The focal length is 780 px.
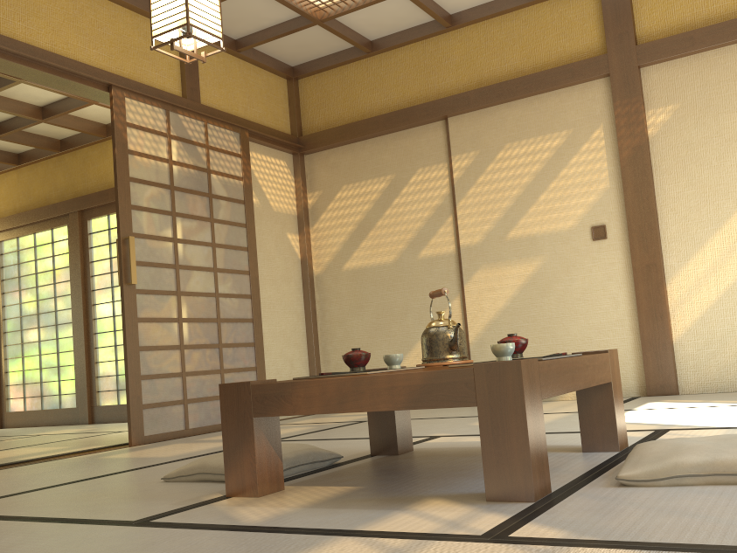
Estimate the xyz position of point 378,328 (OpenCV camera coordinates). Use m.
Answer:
(0.09, 0.42, 6.31)

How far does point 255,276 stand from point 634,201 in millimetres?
2784

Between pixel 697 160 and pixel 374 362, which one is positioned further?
pixel 374 362

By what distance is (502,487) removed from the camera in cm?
193

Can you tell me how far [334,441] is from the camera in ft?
12.7

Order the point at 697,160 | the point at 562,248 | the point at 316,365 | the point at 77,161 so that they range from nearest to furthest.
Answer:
the point at 697,160, the point at 562,248, the point at 316,365, the point at 77,161

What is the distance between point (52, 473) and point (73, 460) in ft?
1.72

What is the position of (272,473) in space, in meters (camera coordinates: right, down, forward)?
(-0.30, 0.61, 2.40)

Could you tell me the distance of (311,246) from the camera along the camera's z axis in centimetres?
667

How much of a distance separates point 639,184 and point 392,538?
13.6ft

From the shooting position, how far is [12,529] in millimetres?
2147

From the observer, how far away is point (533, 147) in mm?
5683

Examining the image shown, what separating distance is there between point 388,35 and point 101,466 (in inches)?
162

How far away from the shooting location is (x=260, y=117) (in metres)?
6.40

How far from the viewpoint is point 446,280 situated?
6.02 metres

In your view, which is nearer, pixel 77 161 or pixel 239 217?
pixel 239 217

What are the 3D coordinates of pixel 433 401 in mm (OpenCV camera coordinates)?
(172, 331, 2046)

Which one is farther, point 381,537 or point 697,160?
point 697,160

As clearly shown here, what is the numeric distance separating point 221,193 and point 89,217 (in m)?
3.05

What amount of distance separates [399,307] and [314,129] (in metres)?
1.75

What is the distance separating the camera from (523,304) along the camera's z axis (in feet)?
18.6

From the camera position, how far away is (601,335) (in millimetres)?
5351

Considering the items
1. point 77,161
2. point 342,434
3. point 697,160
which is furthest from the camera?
point 77,161
